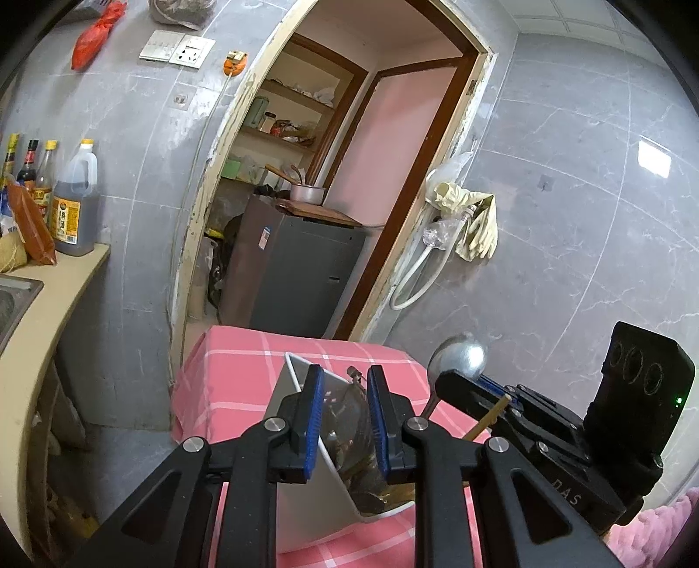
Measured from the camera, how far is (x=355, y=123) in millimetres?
1634

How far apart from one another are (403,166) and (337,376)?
1332 millimetres

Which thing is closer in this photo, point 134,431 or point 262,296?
point 134,431

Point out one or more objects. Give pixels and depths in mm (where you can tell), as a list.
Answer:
- pink checked cloth [236, 376]: 351 mm
- white plastic utensil holder [306, 511]

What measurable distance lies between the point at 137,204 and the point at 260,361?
491 mm

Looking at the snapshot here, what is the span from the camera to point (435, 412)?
0.460 meters

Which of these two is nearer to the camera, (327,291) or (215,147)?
(215,147)

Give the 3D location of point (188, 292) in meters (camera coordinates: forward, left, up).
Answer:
(0.679, 0.449, 0.033)

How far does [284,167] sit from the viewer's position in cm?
184.9

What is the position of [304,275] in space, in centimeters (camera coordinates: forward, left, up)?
(127.4, 19.6, 14.0)

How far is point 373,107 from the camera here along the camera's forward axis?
1502 mm

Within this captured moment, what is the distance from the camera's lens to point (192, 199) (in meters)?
0.543

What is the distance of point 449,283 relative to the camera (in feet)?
3.145

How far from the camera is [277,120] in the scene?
5.264 feet

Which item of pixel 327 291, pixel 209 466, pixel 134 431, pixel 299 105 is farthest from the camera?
pixel 299 105

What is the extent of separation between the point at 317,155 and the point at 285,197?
564 mm

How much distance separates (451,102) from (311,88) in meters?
1.311

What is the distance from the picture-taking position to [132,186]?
433mm
